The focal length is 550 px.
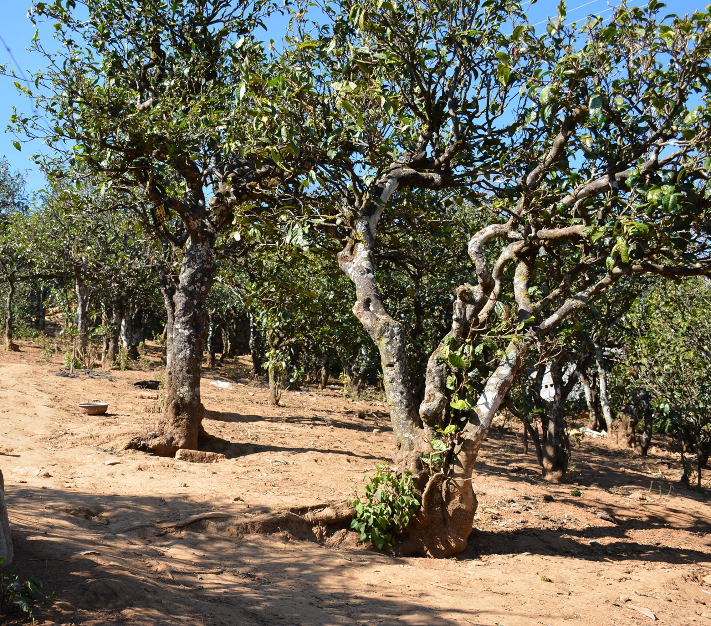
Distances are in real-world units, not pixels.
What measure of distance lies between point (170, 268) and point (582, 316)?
8.75m

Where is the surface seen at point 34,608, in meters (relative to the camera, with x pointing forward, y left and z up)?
(2.73, 1.58, -1.45)

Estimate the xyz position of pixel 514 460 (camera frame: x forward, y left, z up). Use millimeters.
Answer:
(11305, -3231, -3014)

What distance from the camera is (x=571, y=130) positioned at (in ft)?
19.3

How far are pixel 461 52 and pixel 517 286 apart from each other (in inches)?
118

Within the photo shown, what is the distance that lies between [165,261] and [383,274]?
4768 mm

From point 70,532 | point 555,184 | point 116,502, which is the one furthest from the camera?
point 555,184

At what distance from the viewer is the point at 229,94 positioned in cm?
815

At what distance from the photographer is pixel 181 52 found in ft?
27.7

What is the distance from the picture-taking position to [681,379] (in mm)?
10266

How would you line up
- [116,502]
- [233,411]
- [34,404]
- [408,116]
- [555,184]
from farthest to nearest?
[233,411], [34,404], [408,116], [555,184], [116,502]

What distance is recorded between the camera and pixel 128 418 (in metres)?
9.66

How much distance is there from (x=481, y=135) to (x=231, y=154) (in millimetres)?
3746

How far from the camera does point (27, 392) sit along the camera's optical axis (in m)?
10.5

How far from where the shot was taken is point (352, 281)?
6.69 meters

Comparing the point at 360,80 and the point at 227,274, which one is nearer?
the point at 360,80

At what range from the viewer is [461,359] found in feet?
17.7

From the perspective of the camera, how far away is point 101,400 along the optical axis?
11148mm

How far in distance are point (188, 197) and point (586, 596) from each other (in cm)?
716

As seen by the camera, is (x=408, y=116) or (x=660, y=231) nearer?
(x=660, y=231)

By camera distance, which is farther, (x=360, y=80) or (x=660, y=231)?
(x=360, y=80)

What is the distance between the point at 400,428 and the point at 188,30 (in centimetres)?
687

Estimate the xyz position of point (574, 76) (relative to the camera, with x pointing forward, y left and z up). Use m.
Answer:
(5.24, -2.07, 2.23)
